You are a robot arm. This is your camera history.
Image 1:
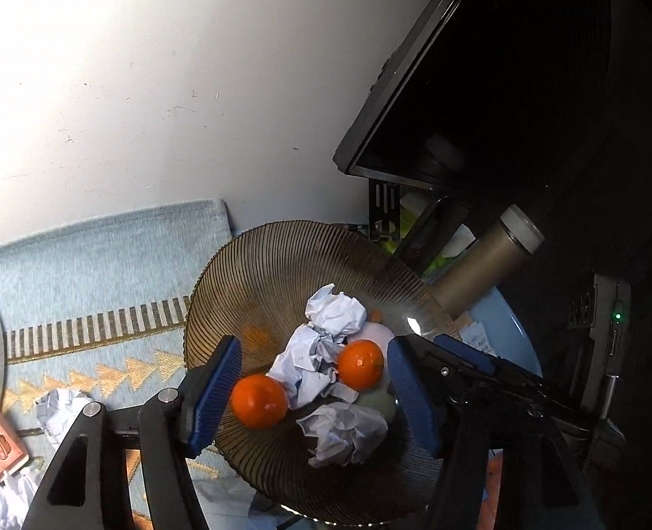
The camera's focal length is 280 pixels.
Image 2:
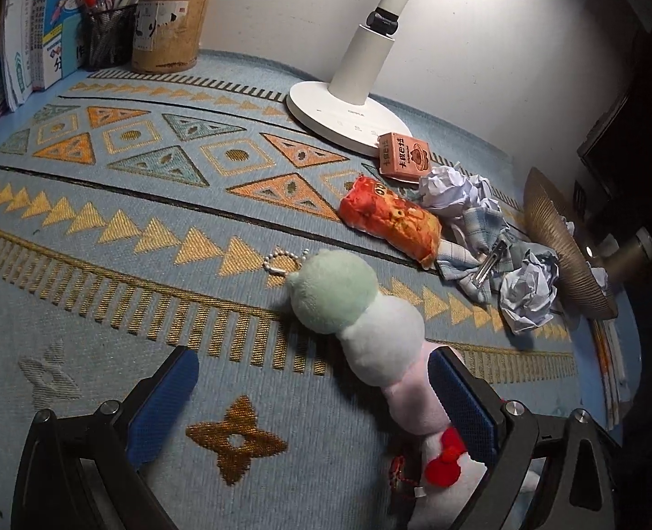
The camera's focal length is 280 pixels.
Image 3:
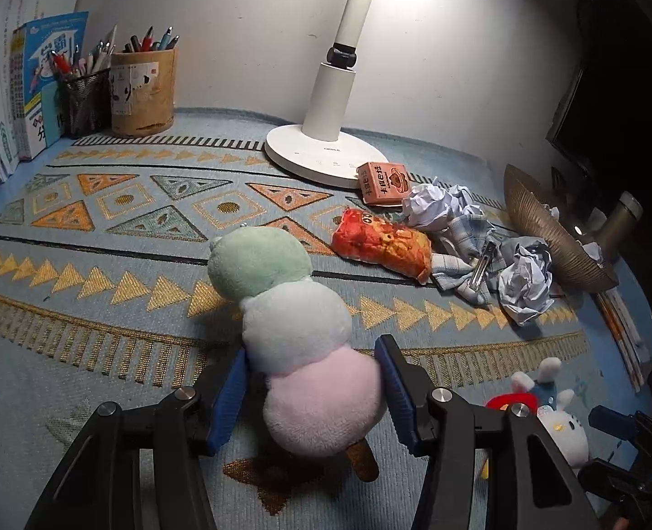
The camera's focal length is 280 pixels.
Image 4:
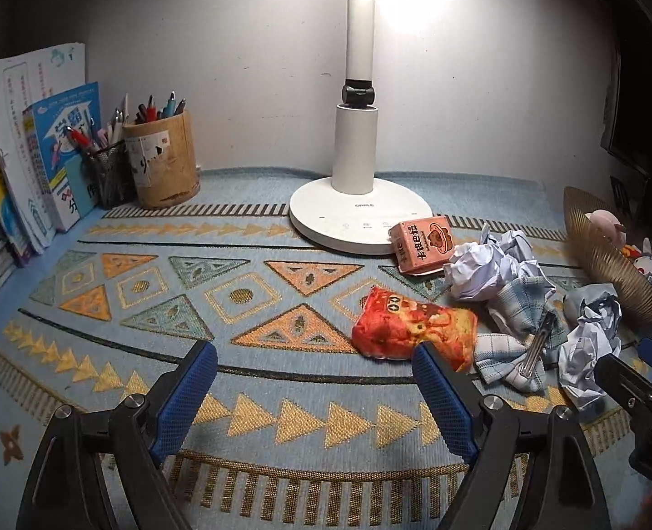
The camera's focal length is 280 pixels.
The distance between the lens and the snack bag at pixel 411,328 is 16 centimetres.
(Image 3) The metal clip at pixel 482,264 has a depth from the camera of 22 centimetres.
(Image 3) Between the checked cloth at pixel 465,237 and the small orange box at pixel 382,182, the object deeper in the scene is the small orange box.
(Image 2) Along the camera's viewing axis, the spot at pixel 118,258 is 12 centimetres out.
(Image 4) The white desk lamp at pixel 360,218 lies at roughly 27 centimetres from the camera.
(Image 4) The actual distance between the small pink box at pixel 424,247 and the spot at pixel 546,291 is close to 11 centimetres.
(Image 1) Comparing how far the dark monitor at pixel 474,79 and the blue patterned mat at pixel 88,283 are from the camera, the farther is the blue patterned mat.
